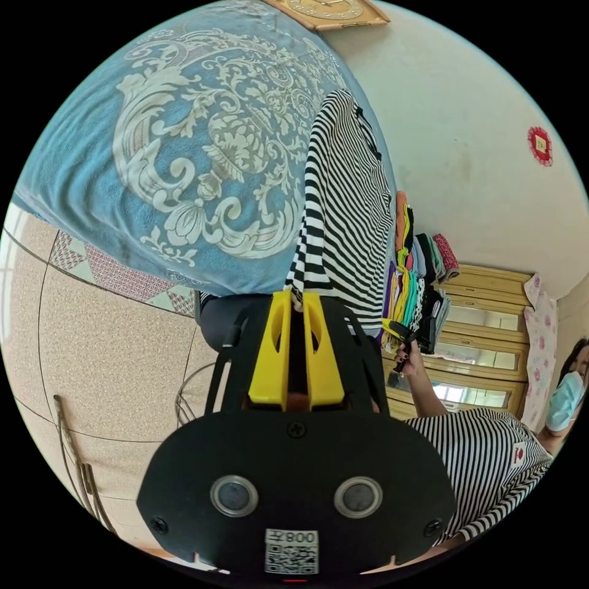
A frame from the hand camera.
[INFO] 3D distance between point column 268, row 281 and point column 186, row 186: 15.2 centimetres
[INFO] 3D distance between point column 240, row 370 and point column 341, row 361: 4.6 centimetres
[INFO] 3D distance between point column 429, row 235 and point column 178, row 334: 228.7 centimetres
